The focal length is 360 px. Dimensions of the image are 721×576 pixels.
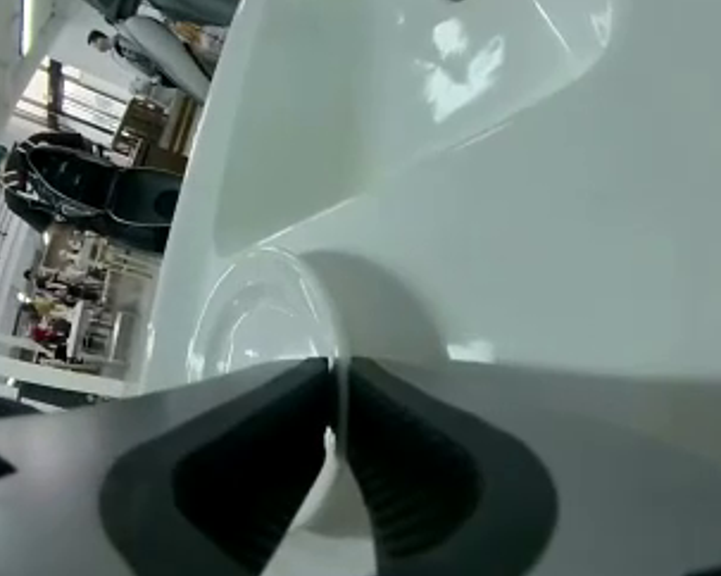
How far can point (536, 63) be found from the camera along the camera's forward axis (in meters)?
0.242

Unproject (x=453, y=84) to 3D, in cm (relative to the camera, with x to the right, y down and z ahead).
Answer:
(9.6, -19.4, 30.8)

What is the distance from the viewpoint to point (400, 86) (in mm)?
358

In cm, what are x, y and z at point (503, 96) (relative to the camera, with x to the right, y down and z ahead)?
(12.8, -15.8, 26.9)

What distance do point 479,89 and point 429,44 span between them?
0.100 meters

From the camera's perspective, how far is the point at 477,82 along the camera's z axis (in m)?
0.288

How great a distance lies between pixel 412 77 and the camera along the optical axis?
0.346m

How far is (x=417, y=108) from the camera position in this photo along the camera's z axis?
1.116 feet

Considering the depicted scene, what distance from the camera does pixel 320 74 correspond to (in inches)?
15.07

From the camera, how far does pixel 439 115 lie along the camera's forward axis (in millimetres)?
322

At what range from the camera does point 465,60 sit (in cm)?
29.6

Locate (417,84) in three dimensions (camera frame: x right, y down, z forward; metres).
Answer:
(0.066, -0.215, 0.341)

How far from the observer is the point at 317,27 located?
15.53 inches

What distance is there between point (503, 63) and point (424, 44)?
0.378ft
